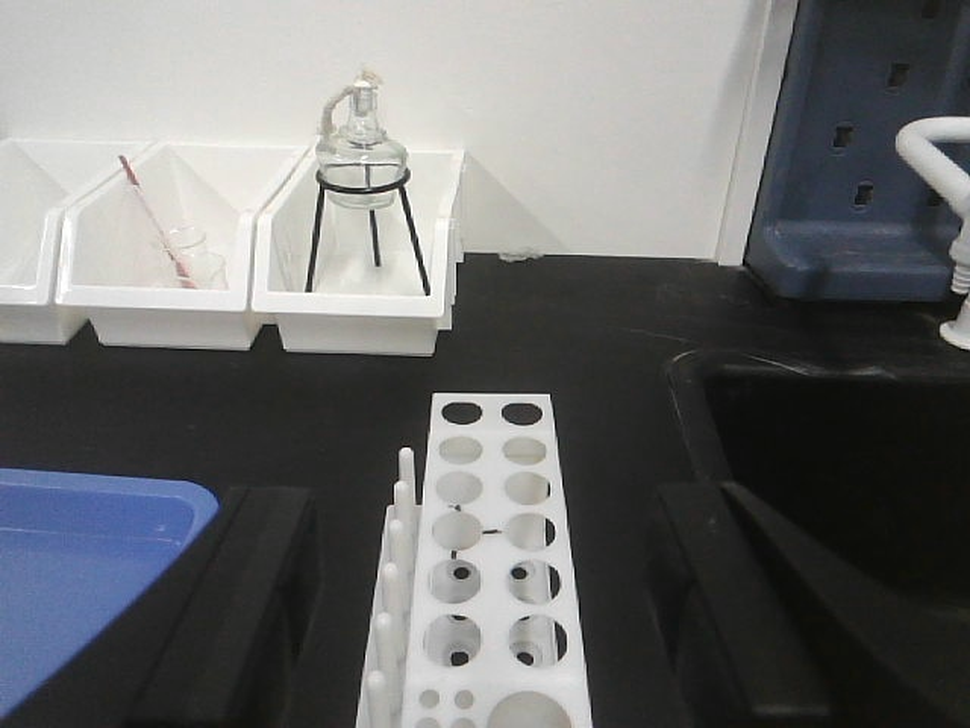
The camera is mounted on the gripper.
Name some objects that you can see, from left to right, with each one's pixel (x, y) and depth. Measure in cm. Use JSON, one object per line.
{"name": "white plastic bin", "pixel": [41, 178], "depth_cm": 78.2}
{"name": "blue plastic tray", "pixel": [76, 551], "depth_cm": 45.9}
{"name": "white plastic bin", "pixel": [220, 191], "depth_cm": 78.6}
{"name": "white plastic bin", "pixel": [355, 305], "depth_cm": 59.7}
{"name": "glass alcohol burner", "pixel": [361, 155], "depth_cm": 62.7}
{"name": "white test tube rack", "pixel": [475, 618], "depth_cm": 30.9}
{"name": "black sink", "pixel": [849, 489], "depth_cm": 68.3}
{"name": "white faucet", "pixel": [916, 143], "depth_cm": 54.3}

